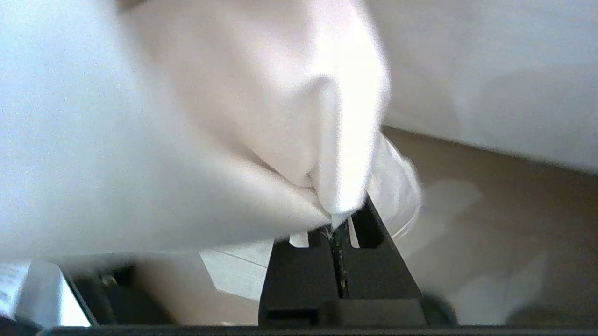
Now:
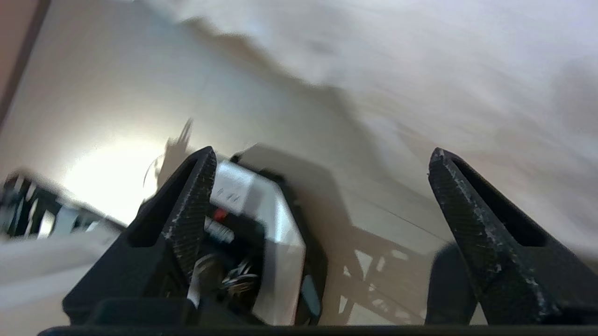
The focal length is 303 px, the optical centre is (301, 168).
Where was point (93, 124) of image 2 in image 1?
out of view
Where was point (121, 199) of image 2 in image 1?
out of view
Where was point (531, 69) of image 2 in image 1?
out of view
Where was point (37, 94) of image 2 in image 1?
out of view
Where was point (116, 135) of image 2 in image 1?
out of view
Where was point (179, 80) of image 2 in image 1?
out of view
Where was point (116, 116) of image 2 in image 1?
out of view
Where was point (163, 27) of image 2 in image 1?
out of view
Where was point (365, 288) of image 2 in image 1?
out of view
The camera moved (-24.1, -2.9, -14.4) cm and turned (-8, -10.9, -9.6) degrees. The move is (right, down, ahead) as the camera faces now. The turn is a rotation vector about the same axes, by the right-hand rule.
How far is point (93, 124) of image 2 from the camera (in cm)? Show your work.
Match in image 1: out of view, so can't triangulate
Depth by eye ~ 136.0 cm
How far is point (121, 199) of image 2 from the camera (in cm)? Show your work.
Match in image 1: out of view, so can't triangulate
Depth by eye ~ 128.6 cm
